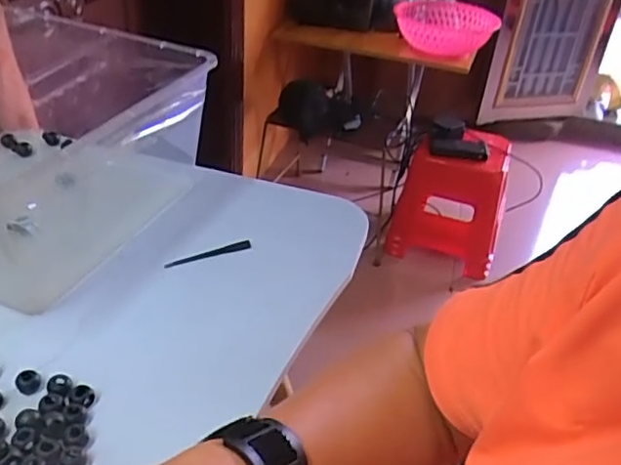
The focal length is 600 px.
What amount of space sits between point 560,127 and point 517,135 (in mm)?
216

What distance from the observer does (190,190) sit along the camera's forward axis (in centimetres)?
67.7

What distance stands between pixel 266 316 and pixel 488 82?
1.671 m

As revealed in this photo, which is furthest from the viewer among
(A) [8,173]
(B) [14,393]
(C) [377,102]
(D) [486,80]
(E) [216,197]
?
(D) [486,80]

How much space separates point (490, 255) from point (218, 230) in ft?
3.891

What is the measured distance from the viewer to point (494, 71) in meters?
1.986

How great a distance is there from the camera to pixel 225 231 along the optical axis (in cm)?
61.6

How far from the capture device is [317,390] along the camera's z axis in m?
0.347

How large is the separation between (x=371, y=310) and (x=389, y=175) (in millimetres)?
493

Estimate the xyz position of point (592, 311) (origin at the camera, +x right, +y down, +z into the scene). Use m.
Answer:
(0.113, 0.031, 0.241)

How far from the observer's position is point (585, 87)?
7.376ft

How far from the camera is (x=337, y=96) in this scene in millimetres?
1756

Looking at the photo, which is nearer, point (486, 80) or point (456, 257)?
point (456, 257)

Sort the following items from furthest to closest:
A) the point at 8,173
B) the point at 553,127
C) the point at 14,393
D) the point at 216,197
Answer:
the point at 553,127 → the point at 8,173 → the point at 216,197 → the point at 14,393

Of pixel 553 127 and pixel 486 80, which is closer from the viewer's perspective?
pixel 486 80

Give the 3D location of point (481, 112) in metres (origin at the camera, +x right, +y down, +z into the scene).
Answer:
(0.604, -0.422, 2.124)

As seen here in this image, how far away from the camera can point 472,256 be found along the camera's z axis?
1675 millimetres

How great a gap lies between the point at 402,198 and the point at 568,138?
94.9 cm

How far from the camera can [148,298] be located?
55.4 centimetres

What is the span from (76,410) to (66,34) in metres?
0.483

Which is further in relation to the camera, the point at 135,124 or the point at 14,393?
the point at 135,124

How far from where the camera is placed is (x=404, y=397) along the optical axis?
35.0cm

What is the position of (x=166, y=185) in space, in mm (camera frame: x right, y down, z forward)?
(-159, -52, 663)
